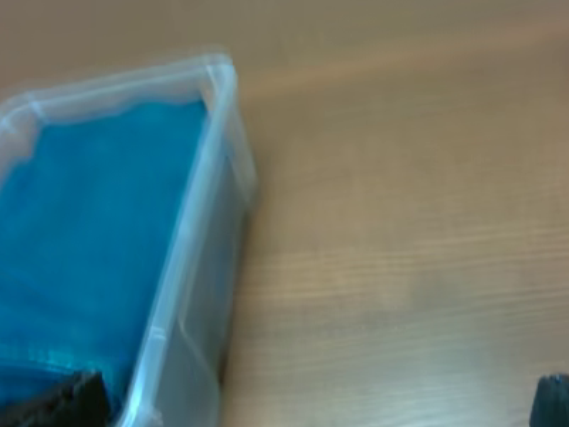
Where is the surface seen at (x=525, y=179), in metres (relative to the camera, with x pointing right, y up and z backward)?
(0.240, 0.034, -0.441)

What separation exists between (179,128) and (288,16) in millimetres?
335

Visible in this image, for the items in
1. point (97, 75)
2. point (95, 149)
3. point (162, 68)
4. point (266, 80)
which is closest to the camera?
point (95, 149)

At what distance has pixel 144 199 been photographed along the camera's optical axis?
1.269ft

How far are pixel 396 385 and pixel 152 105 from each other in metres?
0.36

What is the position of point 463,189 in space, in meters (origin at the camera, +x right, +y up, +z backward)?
(0.181, 0.024, -0.455)

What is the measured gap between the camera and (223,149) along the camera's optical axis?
0.42 m

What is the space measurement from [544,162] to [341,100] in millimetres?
269

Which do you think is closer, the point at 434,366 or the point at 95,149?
the point at 434,366

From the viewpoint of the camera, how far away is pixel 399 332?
0.37 meters

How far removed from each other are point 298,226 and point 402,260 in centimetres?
11.8

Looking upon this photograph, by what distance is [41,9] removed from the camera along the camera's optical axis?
708 mm

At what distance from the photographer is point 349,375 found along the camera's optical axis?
0.36m

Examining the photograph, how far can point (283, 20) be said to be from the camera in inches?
27.47

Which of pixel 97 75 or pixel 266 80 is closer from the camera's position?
pixel 266 80

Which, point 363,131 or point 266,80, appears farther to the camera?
point 266,80

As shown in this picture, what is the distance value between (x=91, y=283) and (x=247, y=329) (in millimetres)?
144

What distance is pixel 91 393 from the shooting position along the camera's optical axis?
92 millimetres

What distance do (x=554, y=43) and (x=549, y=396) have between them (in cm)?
62.7

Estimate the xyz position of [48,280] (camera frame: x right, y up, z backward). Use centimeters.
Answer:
(-16.9, -4.8, -34.2)

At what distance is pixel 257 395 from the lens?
373mm

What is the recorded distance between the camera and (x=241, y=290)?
0.45 m

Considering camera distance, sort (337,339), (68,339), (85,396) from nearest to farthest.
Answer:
(85,396) < (68,339) < (337,339)
